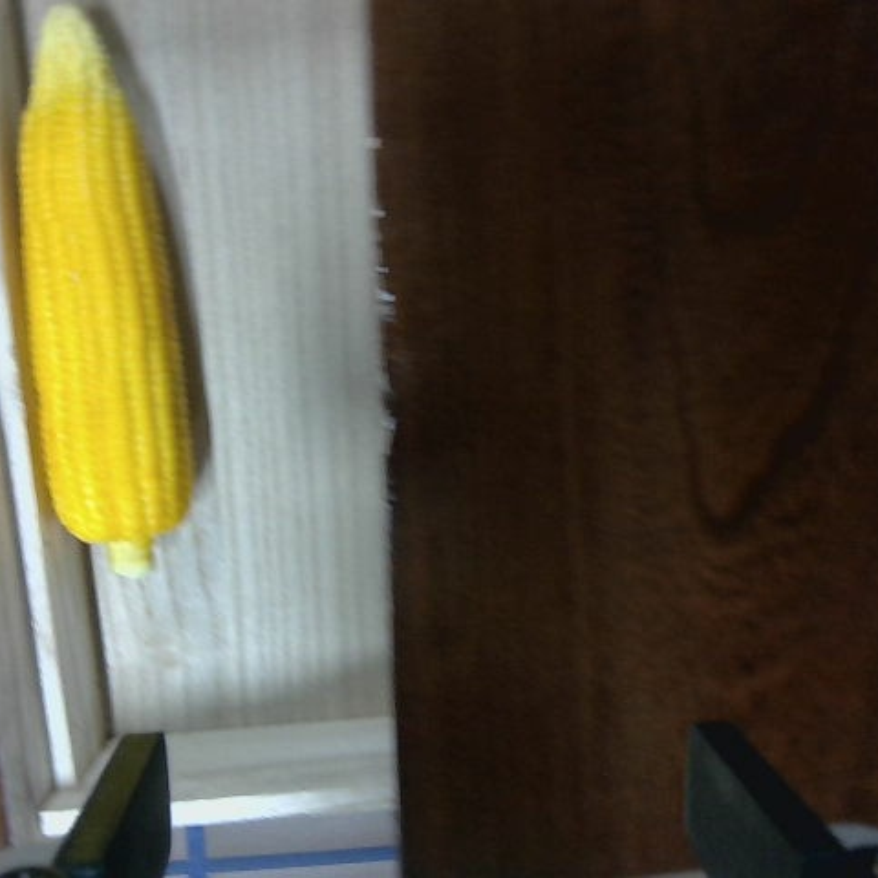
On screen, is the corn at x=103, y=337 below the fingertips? no
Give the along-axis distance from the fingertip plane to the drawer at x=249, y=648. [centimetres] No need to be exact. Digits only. 15
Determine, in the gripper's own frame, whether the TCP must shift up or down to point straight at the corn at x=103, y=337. up
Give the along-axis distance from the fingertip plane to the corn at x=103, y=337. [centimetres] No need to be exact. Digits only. 12
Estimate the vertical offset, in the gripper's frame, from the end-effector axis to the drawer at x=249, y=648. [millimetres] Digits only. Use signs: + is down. 36
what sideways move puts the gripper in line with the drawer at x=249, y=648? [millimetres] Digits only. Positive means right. -52
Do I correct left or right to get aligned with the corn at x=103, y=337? left
